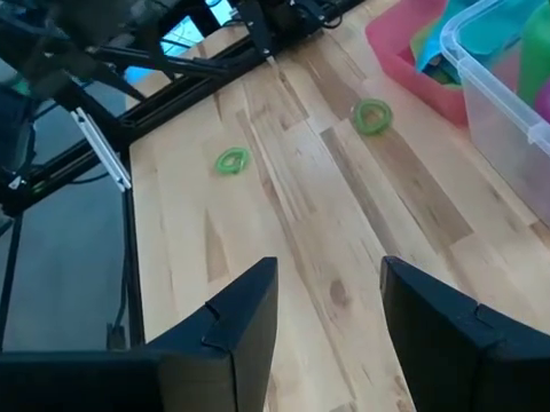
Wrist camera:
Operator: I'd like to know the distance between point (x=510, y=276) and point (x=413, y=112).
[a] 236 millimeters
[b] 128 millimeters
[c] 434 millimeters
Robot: a
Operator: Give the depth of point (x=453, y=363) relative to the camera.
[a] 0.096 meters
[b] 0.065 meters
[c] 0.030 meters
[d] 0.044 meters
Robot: b
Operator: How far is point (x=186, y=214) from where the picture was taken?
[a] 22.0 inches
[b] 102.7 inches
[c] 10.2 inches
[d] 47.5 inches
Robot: a
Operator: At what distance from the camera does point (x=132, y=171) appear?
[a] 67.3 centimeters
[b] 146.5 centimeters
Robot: a
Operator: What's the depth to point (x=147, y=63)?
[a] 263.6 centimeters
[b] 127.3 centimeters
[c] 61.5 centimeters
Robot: c
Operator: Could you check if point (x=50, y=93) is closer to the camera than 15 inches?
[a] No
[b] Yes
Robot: a
